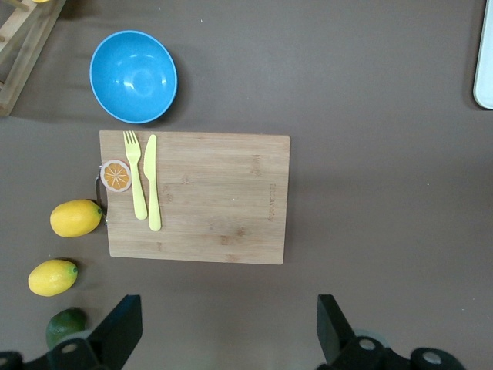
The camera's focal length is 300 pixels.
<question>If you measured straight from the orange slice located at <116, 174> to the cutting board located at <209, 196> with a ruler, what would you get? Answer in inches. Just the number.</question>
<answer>6.7</answer>
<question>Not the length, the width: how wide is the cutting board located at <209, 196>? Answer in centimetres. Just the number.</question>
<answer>32.7</answer>
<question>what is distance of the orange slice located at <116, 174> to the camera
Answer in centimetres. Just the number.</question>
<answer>53.1</answer>
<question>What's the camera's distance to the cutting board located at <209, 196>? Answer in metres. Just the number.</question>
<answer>0.539</answer>
